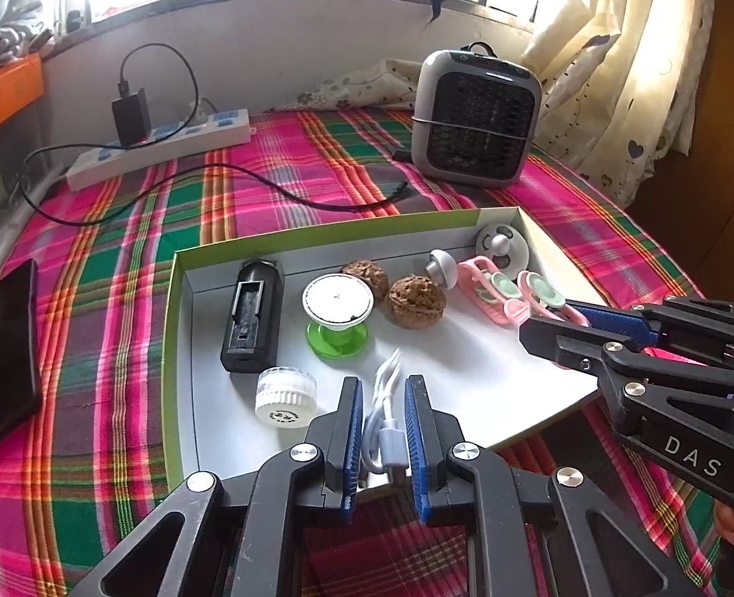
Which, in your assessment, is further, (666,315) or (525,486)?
(666,315)

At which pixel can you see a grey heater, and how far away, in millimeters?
[474, 116], 263 millimeters

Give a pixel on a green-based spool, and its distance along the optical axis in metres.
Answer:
(337, 311), 0.157 metres

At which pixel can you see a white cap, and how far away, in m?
[286, 397], 0.131 m

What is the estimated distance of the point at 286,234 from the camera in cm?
19.1

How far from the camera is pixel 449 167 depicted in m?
0.301

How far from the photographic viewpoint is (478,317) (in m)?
0.203

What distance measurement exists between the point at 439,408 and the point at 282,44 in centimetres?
53.5

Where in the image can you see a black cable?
(267,182)

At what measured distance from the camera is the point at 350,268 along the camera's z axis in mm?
190

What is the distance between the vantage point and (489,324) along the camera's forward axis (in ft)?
0.655

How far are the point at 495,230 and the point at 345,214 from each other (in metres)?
0.116

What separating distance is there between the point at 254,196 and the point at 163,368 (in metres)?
0.191

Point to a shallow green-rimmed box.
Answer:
(327, 239)

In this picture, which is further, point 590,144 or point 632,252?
point 590,144

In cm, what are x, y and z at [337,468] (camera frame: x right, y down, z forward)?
(-0.7, 4.0, 7.3)

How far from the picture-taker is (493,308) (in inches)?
8.04

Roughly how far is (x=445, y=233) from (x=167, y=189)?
10.58 inches

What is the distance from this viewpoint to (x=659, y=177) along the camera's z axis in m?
0.663

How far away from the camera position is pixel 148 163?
0.321 meters

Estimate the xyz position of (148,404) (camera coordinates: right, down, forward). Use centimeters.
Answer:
(-11.7, 5.6, 14.6)

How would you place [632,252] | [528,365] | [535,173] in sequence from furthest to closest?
1. [535,173]
2. [632,252]
3. [528,365]

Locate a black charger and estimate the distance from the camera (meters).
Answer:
(250,316), 0.164 meters
